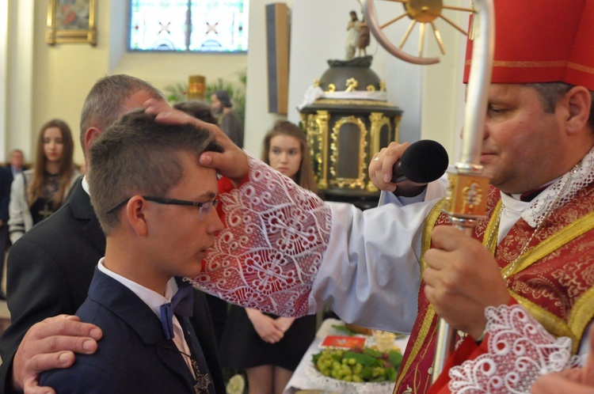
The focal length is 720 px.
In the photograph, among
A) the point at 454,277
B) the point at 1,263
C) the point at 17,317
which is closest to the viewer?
the point at 454,277

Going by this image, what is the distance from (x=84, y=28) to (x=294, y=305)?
12625 millimetres

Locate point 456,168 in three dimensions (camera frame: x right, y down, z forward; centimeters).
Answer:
(26, -5, 118)

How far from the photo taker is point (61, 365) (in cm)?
159

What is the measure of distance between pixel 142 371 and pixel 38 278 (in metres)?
0.68

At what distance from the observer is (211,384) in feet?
6.35

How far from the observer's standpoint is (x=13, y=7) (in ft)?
43.5

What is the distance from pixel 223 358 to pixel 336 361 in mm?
1075

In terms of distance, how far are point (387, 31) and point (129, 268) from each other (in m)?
6.57

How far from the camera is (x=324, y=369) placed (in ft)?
11.6

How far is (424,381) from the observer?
1812 millimetres

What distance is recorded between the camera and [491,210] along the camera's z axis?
1956mm

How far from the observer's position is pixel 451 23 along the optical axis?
48.9 inches

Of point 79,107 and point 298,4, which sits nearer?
point 298,4

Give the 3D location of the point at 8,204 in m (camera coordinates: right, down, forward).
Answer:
(-3.06, 0.08, 7.68)

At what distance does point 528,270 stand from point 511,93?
40 cm

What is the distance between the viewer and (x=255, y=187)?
1932 mm

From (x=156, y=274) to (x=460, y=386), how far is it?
2.64 feet

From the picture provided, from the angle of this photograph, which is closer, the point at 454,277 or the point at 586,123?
the point at 454,277

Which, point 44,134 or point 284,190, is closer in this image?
point 284,190

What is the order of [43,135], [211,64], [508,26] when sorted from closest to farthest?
[508,26] < [43,135] < [211,64]

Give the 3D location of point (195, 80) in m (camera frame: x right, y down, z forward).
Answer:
(-1.63, -1.87, 11.59)

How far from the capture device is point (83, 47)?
13492 millimetres
